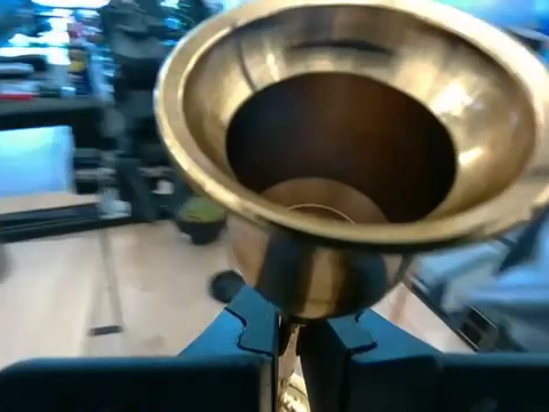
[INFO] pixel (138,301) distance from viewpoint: 520 millimeters.
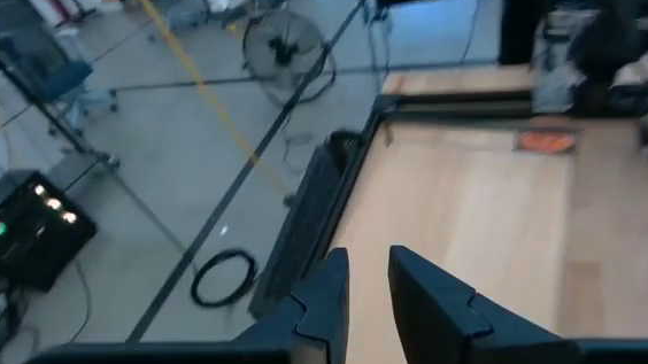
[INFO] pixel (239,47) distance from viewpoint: 3884 millimeters.
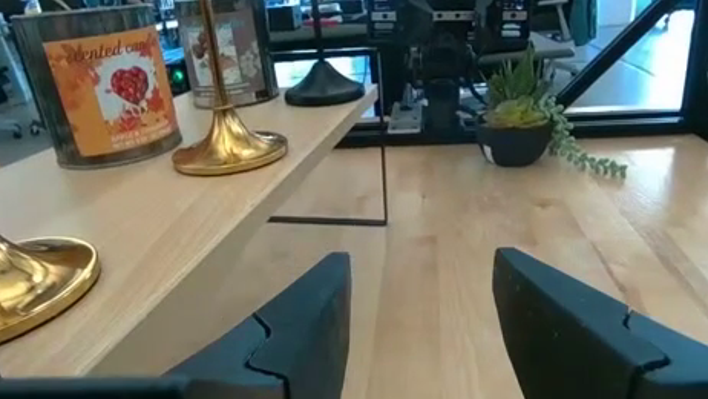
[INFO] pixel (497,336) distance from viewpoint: 352 millimeters.
